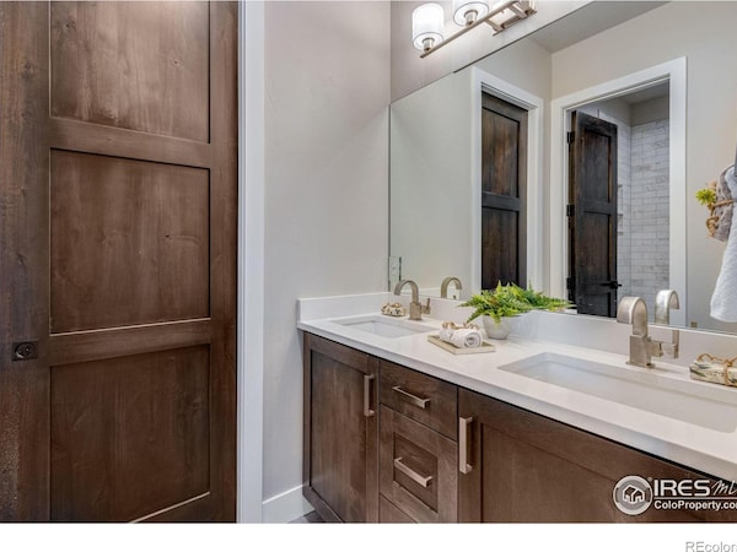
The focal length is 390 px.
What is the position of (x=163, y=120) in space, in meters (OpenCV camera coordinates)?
(-0.73, -0.55, 1.41)

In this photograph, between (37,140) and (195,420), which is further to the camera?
(195,420)

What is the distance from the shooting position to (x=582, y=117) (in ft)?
4.37

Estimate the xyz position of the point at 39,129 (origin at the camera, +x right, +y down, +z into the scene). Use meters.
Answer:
(-0.99, -0.44, 1.19)

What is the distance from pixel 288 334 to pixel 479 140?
3.78 ft

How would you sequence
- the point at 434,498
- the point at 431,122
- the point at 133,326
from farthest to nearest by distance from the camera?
1. the point at 431,122
2. the point at 133,326
3. the point at 434,498

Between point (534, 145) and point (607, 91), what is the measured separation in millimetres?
268

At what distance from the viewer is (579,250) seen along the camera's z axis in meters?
1.36

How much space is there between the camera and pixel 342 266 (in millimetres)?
1848

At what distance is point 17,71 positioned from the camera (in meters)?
1.16

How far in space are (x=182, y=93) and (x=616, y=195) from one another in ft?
5.04

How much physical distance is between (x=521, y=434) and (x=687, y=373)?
514mm

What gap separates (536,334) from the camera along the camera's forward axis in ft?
4.73

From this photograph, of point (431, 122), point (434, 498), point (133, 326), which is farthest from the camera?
point (431, 122)

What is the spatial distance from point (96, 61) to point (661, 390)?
6.32 feet

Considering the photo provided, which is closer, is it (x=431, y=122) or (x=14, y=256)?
(x=14, y=256)

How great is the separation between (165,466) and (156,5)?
165 cm

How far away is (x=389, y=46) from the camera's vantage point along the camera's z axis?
201 cm

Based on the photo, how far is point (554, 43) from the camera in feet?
4.53

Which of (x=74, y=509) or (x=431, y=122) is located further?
(x=431, y=122)

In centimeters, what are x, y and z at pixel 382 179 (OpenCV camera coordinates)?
(7, -49, 199)

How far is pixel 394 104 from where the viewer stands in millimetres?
1987

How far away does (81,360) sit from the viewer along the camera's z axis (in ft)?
4.22
